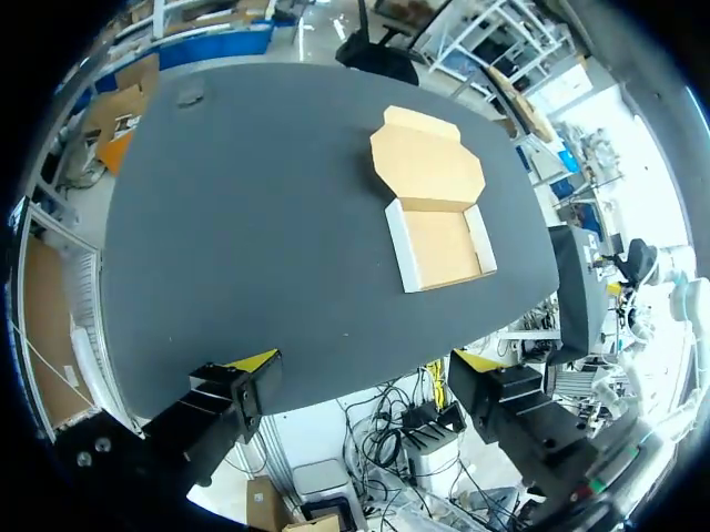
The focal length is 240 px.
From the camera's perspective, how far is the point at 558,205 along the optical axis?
2624mm

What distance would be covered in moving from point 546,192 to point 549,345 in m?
2.527

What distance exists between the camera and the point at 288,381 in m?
0.270

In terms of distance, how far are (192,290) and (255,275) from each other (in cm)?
9.2

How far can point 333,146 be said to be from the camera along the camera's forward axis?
1.190ft

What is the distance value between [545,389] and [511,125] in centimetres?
224.5

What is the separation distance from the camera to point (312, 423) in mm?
851

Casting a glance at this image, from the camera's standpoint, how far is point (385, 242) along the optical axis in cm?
36.4

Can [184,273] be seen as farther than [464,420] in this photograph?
No

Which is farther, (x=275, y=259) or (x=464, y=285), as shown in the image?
(x=464, y=285)

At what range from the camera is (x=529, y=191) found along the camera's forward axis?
657mm

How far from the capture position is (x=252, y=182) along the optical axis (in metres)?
0.297

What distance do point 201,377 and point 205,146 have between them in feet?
1.245

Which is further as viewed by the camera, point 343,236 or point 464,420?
point 464,420

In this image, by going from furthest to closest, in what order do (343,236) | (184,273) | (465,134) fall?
1. (465,134)
2. (343,236)
3. (184,273)

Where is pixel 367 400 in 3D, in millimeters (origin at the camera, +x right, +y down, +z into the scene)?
(10, 582, 962)

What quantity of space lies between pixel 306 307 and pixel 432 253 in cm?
23.1

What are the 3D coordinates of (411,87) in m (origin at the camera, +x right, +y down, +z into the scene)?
(0.134, -0.552, 0.513)

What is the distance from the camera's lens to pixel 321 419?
87.1cm

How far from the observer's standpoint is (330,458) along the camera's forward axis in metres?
0.831

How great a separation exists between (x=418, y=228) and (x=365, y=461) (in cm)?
106.2

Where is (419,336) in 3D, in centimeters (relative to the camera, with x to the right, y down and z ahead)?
(8.7, 9.9, 35.7)

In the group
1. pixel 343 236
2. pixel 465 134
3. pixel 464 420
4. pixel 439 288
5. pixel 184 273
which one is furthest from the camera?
pixel 464 420
